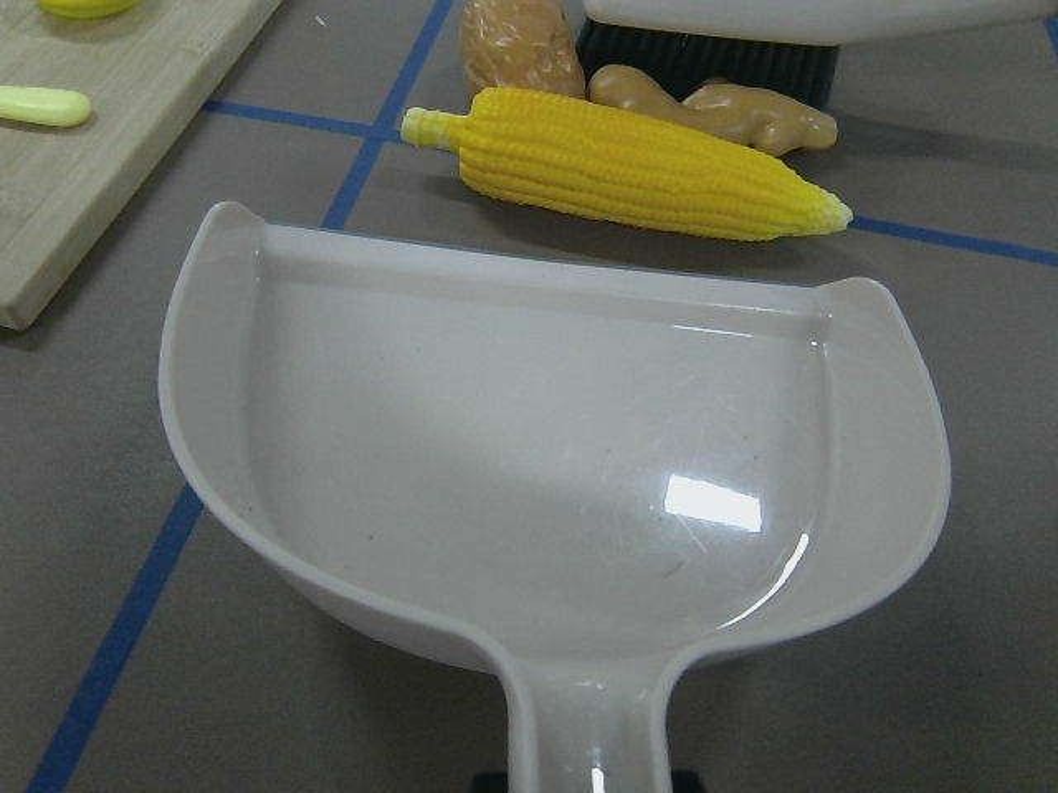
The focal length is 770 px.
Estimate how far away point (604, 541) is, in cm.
24.2
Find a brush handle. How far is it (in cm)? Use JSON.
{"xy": [35, 106], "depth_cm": 35.5}
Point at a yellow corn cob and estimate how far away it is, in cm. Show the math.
Pixel: (582, 157)
Edges: (404, 120), (851, 214)
Size in pixels = sqrt((851 - 404)^2 + (214 - 120)^2) = 457 px
Real size ≈ 21.0 cm
Distance = focal length * real size / size in pixels = 770 * 21.0 / 457 = 35.4 cm
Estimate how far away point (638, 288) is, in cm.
27.4
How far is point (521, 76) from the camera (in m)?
0.37
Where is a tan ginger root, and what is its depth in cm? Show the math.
Pixel: (762, 119)
Edges: (599, 71), (835, 141)
Size in pixels = sqrt((835 - 599)^2 + (141 - 71)^2) = 246 px
Real size ≈ 12.7 cm
Distance = focal length * real size / size in pixels = 770 * 12.7 / 246 = 39.8 cm
